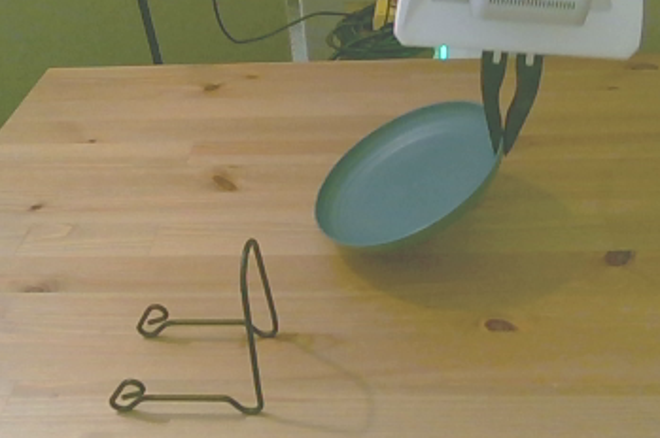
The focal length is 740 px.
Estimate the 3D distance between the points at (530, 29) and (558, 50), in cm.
3.0
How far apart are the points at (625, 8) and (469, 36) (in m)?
0.122
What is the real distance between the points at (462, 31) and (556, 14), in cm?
7.5
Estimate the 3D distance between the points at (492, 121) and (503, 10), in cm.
10.0
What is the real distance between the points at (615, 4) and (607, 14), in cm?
0.9
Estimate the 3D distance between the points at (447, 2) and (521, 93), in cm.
10.2
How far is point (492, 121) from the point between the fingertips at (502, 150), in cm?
3.6
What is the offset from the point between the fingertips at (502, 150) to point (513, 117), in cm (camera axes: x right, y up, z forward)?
0.5, 2.9, -2.5
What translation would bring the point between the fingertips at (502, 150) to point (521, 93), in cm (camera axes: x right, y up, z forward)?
1.0, 4.9, -3.5
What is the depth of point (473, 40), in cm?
59.8
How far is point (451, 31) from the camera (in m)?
0.596
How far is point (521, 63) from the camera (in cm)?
61.1
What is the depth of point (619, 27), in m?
0.588
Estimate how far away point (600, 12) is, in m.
0.584
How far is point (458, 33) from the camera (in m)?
0.596
